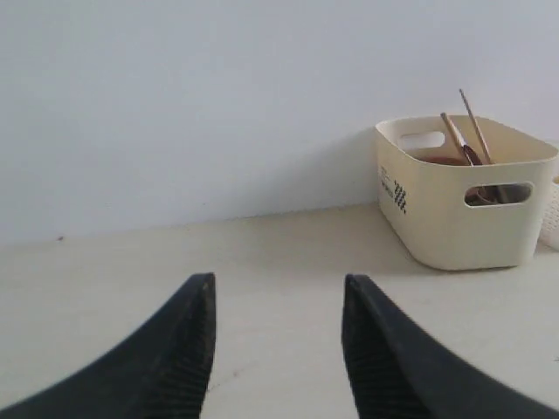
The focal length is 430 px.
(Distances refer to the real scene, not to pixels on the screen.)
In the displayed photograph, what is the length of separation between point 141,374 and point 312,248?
56.2 centimetres

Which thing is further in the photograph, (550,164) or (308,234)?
(308,234)

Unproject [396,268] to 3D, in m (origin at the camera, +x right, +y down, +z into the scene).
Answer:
(0.154, 0.102, 0.560)

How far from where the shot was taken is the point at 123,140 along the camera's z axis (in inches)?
25.65

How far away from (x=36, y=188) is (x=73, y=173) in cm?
6.2

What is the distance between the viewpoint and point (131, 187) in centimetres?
68.2

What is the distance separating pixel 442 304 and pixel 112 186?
502 millimetres

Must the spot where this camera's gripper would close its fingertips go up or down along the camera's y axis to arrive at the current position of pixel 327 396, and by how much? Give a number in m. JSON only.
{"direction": "down", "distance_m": 0.148}

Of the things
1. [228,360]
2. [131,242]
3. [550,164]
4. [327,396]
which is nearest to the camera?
[327,396]

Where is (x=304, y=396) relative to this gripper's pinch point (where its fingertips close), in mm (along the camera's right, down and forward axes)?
(22, 149, 261)

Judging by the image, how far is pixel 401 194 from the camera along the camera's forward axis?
583 millimetres

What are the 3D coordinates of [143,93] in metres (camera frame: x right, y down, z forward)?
(-0.196, -0.141, 0.630)

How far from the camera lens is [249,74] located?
0.641 metres

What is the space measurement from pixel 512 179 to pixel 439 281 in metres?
0.145

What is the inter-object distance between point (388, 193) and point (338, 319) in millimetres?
248

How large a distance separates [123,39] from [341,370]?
1.651 ft

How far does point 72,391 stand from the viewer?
0.210ft

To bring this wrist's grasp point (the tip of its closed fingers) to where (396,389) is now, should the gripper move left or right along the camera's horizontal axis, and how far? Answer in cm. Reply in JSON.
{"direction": "right", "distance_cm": 1.9}

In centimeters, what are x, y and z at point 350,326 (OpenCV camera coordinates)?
(1.8, 3.4, 10.8)

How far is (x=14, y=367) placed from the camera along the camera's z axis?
440 millimetres

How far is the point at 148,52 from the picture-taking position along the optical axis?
609 mm

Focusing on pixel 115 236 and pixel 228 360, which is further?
pixel 115 236

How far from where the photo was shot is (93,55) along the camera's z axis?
60.1 cm

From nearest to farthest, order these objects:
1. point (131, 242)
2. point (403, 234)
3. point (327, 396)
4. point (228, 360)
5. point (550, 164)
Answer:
point (327, 396) → point (228, 360) → point (550, 164) → point (403, 234) → point (131, 242)

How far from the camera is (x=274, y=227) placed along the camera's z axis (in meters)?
0.696

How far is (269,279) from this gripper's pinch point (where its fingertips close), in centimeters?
44.4

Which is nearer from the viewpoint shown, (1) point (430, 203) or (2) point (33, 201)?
(1) point (430, 203)
